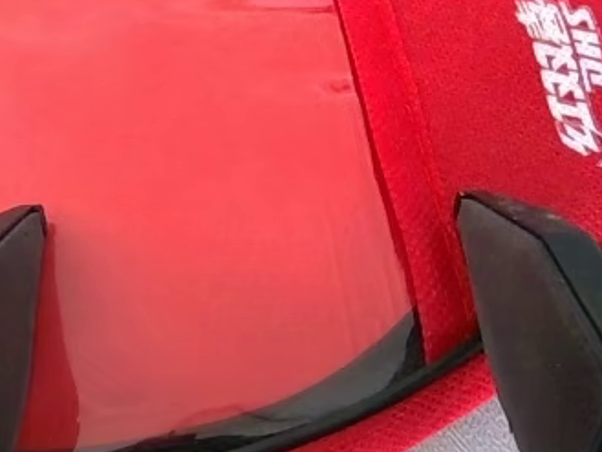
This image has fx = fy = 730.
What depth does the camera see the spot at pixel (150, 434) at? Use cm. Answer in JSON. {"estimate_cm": 11.6}
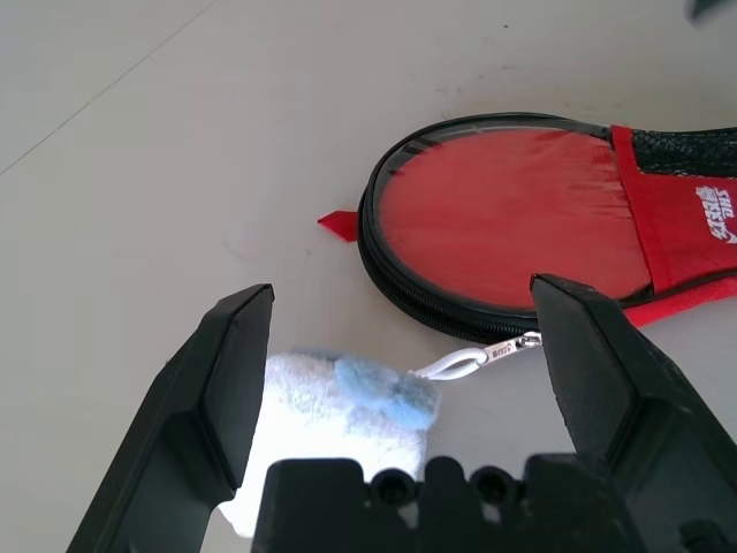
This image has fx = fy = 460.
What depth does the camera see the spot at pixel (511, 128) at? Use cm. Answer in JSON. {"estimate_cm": 35.0}
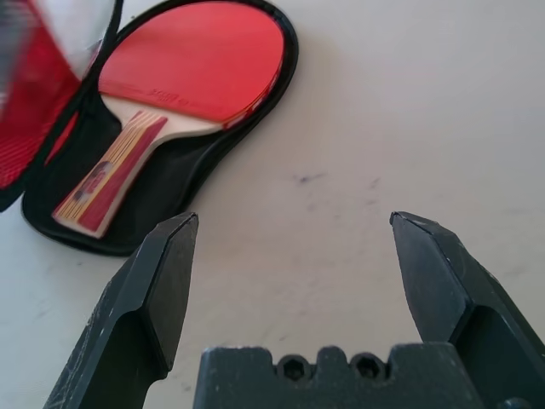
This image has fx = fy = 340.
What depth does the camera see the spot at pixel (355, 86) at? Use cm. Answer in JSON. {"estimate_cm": 28.1}
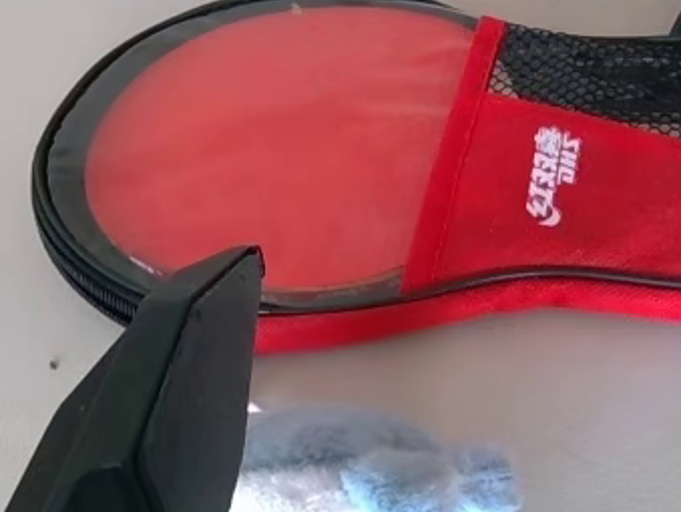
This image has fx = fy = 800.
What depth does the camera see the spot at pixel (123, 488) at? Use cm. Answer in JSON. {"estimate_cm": 8.1}
